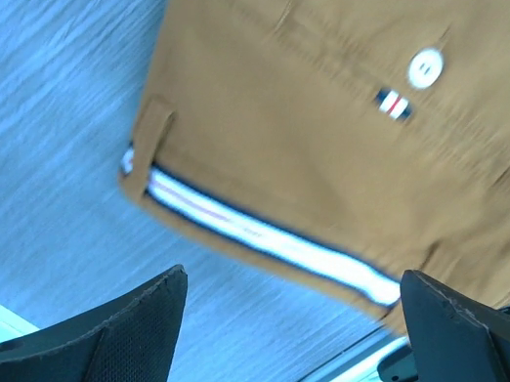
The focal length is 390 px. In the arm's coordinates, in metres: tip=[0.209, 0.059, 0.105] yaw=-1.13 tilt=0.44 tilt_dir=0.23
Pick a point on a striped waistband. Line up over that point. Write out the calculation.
Striped waistband: at (276, 242)
Spot straight below the gripper: (283, 194)
Error right in the image ≈ -0.006 m
Error up in the image ≈ -0.031 m
Image right, in the arm's axes = (cos(yaw), sin(yaw)) = (cos(-1.13), sin(-1.13)) = (0.427, -0.904)
Image up, in the arm's axes = (-sin(yaw), cos(yaw)) = (0.904, 0.427)
Move = error right × image right + error up × image up = -0.006 × (0.427, -0.904) + (-0.031) × (0.904, 0.427) = (-0.031, -0.008) m
Target = tip + move = (0.209, 0.059) + (-0.031, -0.008) = (0.178, 0.051) m
Distance to move = √((-0.031)² + (-0.008)²) = 0.032 m
Lined up already (within 0.02 m)? 0.032 ≥ 0.02, so no
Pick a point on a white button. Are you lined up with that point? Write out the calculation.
White button: at (425, 67)
Spot straight below the gripper: (283, 194)
Error right in the image ≈ 0.078 m
Error up in the image ≈ 0.072 m
Image right, in the arm's axes = (cos(yaw), sin(yaw)) = (cos(-1.13), sin(-1.13)) = (0.427, -0.904)
Image up, in the arm's axes = (-sin(yaw), cos(yaw)) = (0.904, 0.427)
Move = error right × image right + error up × image up = 0.078 × (0.427, -0.904) + 0.072 × (0.904, 0.427) = (0.098, -0.040) m
Target = tip + move = (0.209, 0.059) + (0.098, -0.040) = (0.307, 0.019) m
Distance to move = √(0.098² + (-0.040)²) = 0.106 m
Lined up (within 0.02 m)? 0.106 ≥ 0.02, so no
